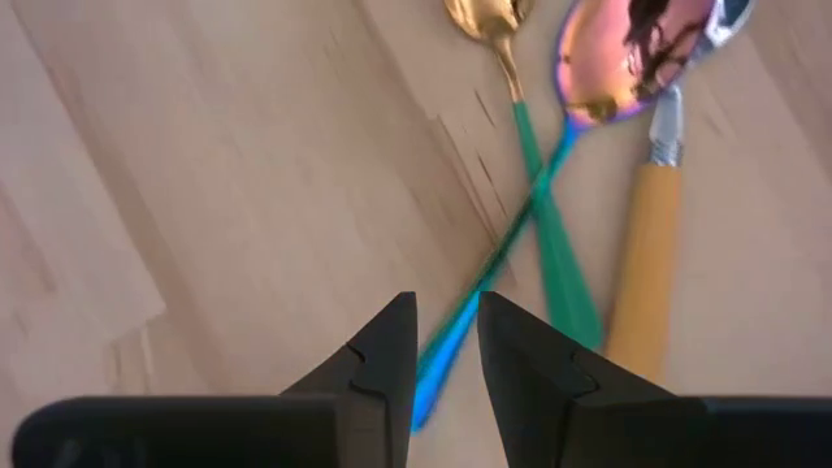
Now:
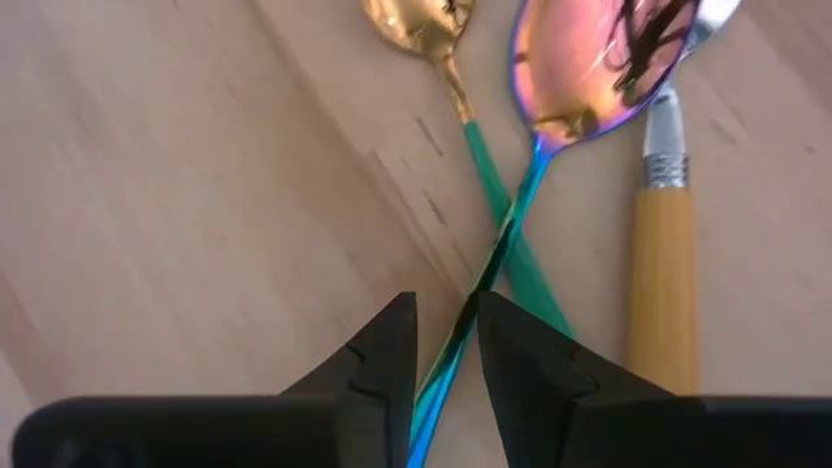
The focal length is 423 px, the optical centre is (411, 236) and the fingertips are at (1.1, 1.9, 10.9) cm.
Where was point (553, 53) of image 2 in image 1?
[590, 51]
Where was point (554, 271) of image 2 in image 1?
[570, 221]
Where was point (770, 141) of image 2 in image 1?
[749, 136]
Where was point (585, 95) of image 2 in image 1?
[610, 89]
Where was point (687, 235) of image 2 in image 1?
[672, 203]
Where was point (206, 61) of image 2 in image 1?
[307, 28]
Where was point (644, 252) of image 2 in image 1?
[639, 213]
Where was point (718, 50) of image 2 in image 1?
[720, 60]
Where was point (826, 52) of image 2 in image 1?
[803, 70]
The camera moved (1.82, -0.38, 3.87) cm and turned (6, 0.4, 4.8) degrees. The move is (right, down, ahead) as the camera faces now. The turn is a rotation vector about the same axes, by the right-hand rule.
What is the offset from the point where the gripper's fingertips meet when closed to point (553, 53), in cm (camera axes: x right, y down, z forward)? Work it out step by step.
Match in image 1: (590, 51)
Lens distortion: small
With the camera's turn undone = (590, 51) rotated by (-6, -0.4, -4.8) degrees = (566, 89)
Parallax in y = 89 - 53 = 36 px
Pixels from centre = 89 - 236 = -147 px
Depth = (focal length × move down - pixels from centre × move ahead) / parallax = (423 × (-0.38) - (-147) × 3.87) / 36 = (-160.74 - (-568.89)) / 36 = 408.15 / 36 = 11.3 cm
Right of the camera = (x - centre x) × depth / focal length = (553 - 411) × 11.3 / 423 = 3.8 cm
Down from the camera = (y - centre y) × depth / focal length = (53 - 236) × 11.3 / 423 = -4.9 cm
From the fingertips = (right, down, depth) - fingertips = (3.8, -4.9, 11.3) - (1.1, 1.9, 10.9) = (2.7, -6.8, 0.4) cm
Is that point where the fingertips would close? no
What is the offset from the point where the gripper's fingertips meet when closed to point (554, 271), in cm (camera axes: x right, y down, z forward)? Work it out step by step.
Match in image 1: (570, 221)
Lens distortion: small
With the camera's turn undone = (570, 221) rotated by (-6, -0.4, -4.8) degrees = (567, 252)
Parallax in y = 252 - 271 = -19 px
Pixels from centre = 252 - 236 = 16 px
Depth = (focal length × move down - pixels from centre × move ahead) / parallax = (423 × (-0.38) - 16 × 3.87) / (-19) = (-160.74 - 61.92) / (-19) = -222.66 / (-19) = 11.7 cm
Right of the camera = (x - centre x) × depth / focal length = (554 - 411) × 11.7 / 423 = 4.0 cm
Down from the camera = (y - centre y) × depth / focal length = (271 - 236) × 11.7 / 423 = 1.0 cm
From the fingertips = (right, down, depth) - fingertips = (4.0, 1.0, 11.7) - (1.1, 1.9, 10.9) = (2.9, -0.9, 0.8) cm
Is that point where the fingertips would close? maybe
